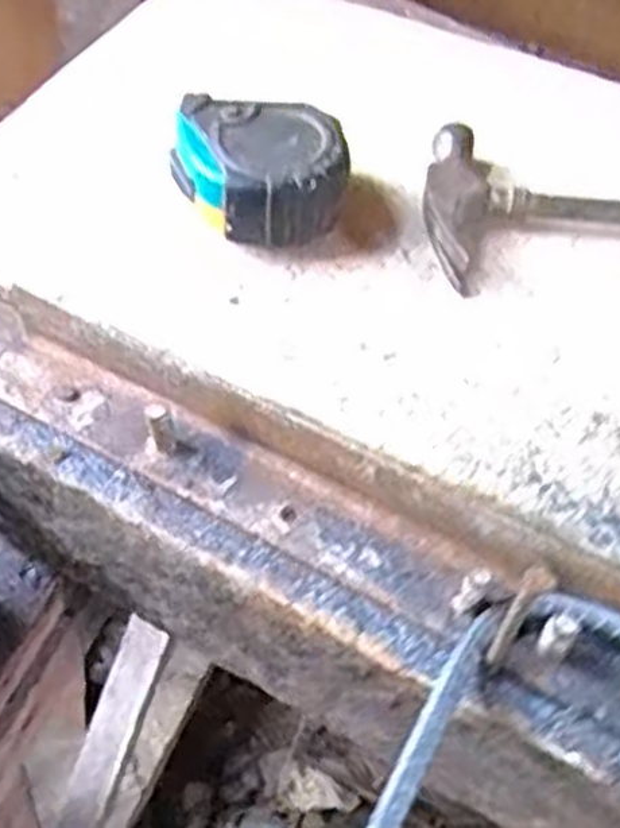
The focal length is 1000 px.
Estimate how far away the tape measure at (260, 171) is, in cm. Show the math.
Opposite edges: (170, 167), (351, 167)
True size: about 8.6 cm
Size in pixels = 351 - 170 = 181 px
Distance from the camera = focal length * true size / size in pixels = 1000 * 8.6 / 181 = 47.5 cm
